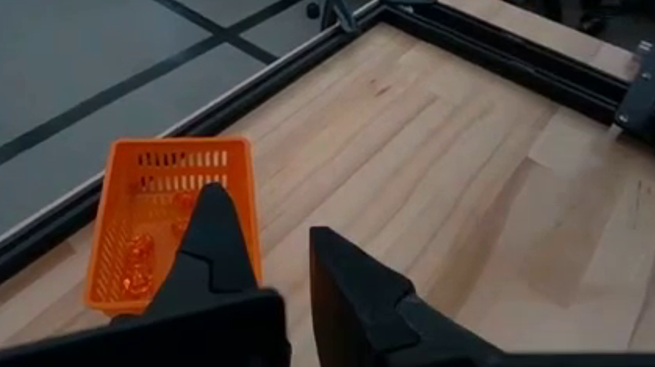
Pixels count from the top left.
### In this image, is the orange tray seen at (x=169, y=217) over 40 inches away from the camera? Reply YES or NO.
NO

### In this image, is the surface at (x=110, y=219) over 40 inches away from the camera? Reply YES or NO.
NO

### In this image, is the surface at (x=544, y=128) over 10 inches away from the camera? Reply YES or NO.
YES

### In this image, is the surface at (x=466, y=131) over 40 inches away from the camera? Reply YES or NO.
NO

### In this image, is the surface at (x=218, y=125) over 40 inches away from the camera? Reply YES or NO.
NO

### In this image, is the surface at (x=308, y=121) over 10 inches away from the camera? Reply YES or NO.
YES

